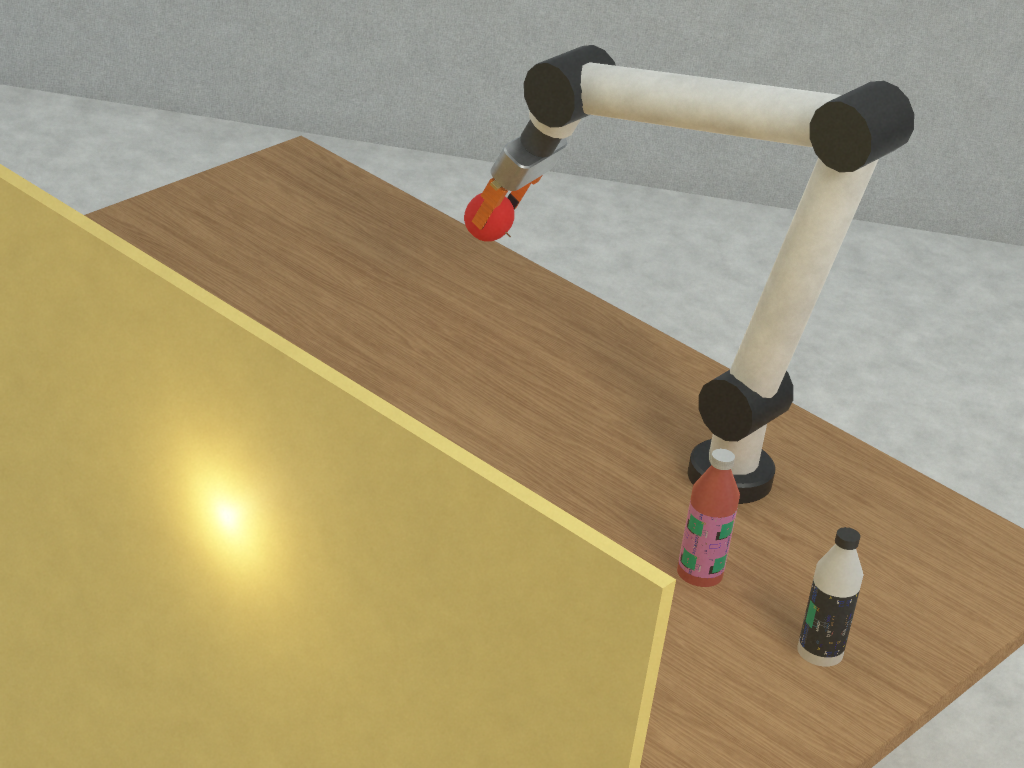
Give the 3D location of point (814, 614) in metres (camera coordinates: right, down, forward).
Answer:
(0.384, 0.292, 2.847)

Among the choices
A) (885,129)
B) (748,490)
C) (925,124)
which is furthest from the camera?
(925,124)

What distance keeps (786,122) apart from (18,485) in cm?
107.2

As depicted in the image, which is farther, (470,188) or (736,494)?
(470,188)

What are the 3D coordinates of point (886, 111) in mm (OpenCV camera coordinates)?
(468, -340, 2806)

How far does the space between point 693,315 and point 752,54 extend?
678mm

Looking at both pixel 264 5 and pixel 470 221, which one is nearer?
pixel 470 221

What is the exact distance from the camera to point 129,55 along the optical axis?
529.7 centimetres

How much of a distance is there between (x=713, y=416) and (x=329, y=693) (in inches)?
33.13

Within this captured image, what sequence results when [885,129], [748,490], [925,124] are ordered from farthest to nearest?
[925,124], [748,490], [885,129]

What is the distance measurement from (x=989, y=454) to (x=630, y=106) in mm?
1755

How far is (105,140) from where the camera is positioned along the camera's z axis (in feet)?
17.061

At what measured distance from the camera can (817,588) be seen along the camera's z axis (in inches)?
111.43

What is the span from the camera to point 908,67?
5.077 metres

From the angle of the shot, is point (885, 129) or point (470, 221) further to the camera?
point (470, 221)

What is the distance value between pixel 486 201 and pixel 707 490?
23.95 inches

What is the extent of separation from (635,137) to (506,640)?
123.01 inches

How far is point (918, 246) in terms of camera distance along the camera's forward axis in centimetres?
521.7

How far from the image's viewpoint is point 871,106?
9.173 feet

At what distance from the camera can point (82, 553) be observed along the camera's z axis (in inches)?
108.14

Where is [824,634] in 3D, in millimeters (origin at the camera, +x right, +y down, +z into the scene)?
(397, 318, 2852)

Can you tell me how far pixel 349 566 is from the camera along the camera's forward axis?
2.389m

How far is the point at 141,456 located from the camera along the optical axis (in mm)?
2585
